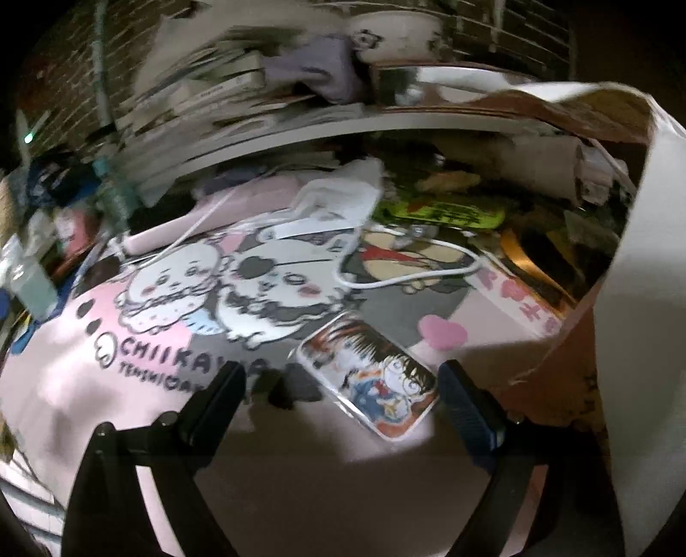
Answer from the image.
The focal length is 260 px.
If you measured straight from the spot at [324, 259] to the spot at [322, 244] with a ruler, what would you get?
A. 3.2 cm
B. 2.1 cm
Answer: B
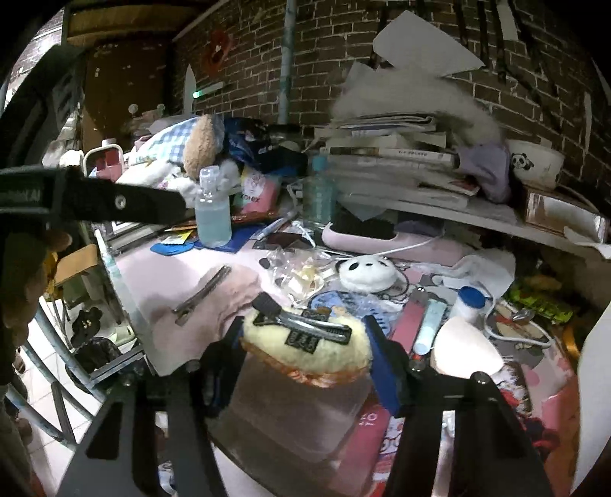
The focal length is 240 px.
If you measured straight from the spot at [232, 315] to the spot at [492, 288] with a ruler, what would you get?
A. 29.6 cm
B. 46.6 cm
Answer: A
